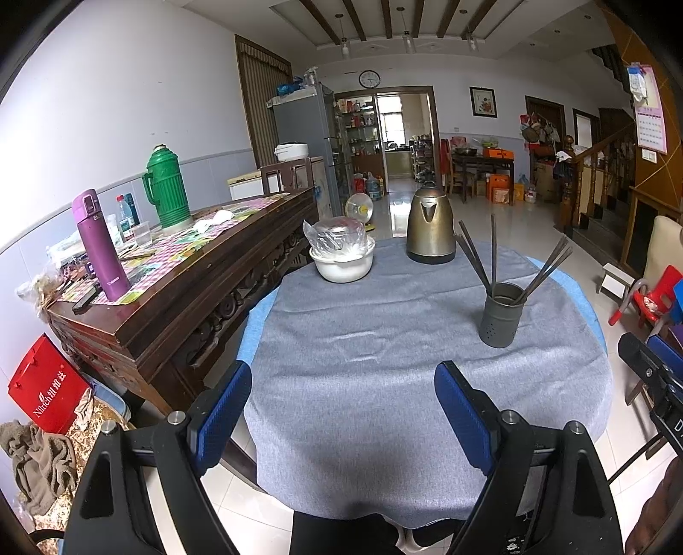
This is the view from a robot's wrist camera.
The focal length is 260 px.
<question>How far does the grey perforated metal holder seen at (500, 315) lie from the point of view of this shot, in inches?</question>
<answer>15.4 inches</answer>
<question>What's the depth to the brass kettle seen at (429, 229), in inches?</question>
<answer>27.2 inches</answer>
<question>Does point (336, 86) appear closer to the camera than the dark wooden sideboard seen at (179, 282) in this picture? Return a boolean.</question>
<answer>false</answer>
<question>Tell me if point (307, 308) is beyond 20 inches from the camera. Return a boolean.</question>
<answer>true</answer>
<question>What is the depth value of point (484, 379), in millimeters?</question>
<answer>373 millimeters</answer>
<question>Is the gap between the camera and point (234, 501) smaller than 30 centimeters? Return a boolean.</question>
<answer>false</answer>
